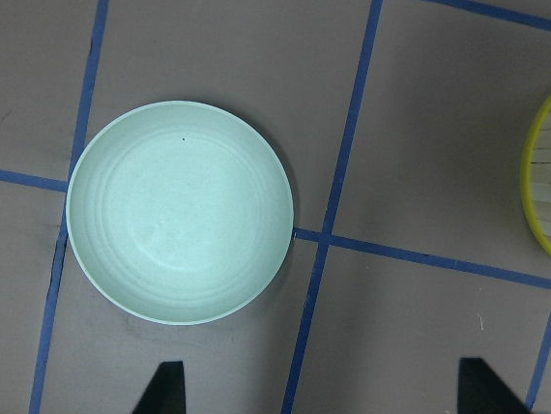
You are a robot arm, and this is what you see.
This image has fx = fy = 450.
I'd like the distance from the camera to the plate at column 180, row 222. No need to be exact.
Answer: 427 mm
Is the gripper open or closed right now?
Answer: It is open
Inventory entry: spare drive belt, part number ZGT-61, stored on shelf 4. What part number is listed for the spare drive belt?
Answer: ZGT-61
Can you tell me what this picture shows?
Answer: A pale mint-green round plate lies on a grey surface crossed by blue lines, with part of a yellow-rimmed round object at the right edge and two dark gripper tips at the bottom.
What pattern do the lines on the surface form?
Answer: Grid
